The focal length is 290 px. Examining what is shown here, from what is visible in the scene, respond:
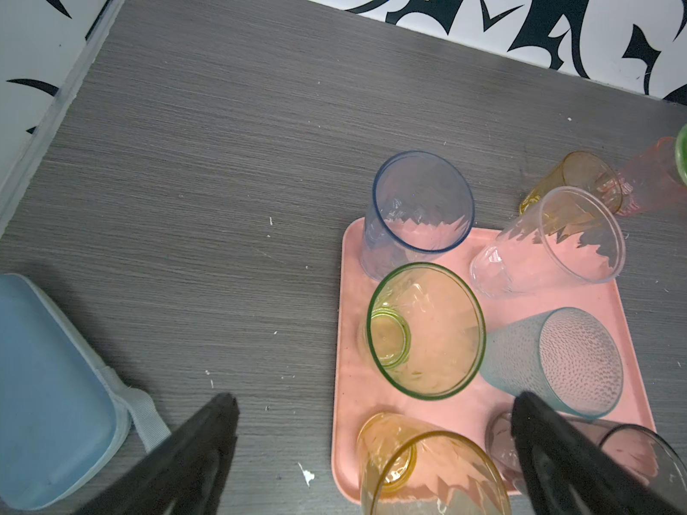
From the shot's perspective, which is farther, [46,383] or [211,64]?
[211,64]

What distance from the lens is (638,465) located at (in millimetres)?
185

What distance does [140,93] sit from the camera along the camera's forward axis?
0.38 meters

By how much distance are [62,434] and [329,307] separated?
222mm

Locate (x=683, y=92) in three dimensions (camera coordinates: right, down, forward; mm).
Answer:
(727, -329, 526)

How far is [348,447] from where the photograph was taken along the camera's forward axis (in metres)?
0.29

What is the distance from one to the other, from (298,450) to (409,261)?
202mm

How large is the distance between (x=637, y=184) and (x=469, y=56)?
0.33 metres

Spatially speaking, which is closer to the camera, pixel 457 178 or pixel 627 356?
pixel 457 178

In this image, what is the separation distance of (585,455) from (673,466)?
221mm

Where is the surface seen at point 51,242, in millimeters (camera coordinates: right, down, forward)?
(-287, -15, 317)

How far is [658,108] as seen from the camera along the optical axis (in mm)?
508

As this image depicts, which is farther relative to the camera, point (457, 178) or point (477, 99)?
point (477, 99)

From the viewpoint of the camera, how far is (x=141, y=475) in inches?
2.65

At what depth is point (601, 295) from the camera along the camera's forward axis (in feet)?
1.20

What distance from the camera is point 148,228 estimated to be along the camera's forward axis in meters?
0.33

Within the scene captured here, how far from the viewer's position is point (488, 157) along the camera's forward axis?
41.5 centimetres
